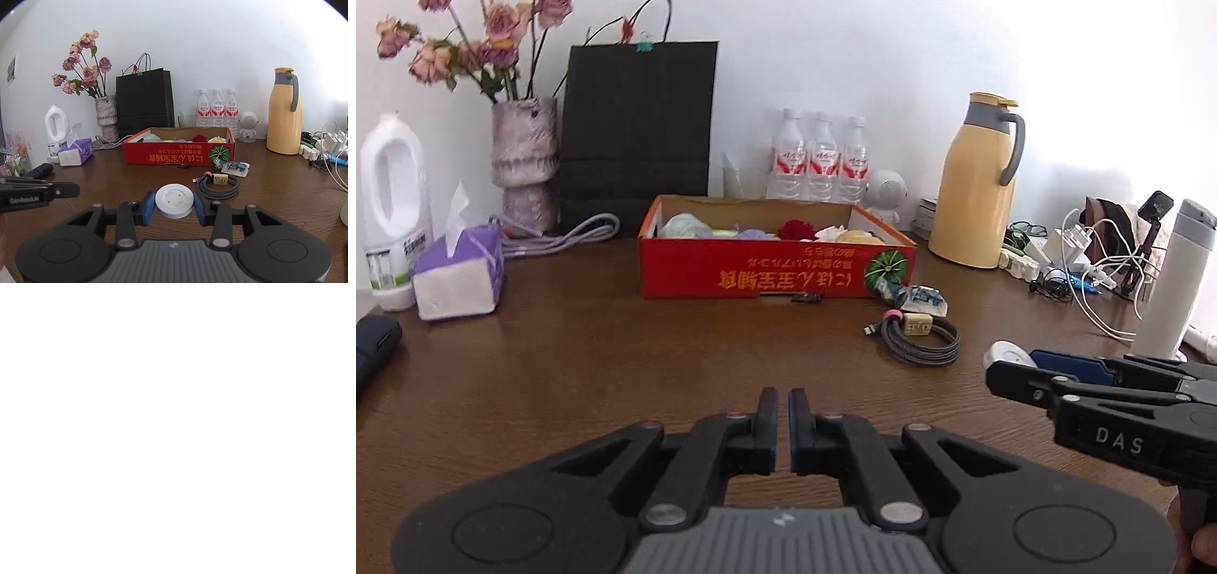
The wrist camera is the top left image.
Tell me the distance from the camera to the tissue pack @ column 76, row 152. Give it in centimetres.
49.1 centimeters
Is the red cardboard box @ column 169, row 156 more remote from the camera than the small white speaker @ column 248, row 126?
no
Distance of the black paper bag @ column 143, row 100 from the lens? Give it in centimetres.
66.6 centimeters
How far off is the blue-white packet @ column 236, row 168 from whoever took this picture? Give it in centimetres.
38.2 centimeters
